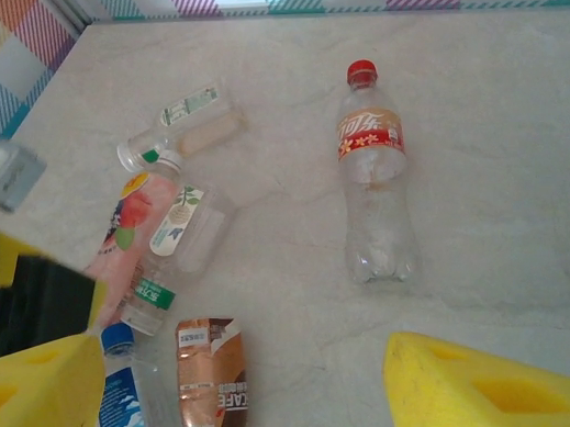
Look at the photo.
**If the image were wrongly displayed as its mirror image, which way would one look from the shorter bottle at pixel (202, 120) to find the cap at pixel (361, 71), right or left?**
left

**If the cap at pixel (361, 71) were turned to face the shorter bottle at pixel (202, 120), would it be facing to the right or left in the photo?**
left

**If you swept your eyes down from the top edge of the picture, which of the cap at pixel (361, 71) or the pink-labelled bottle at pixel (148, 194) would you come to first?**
the cap

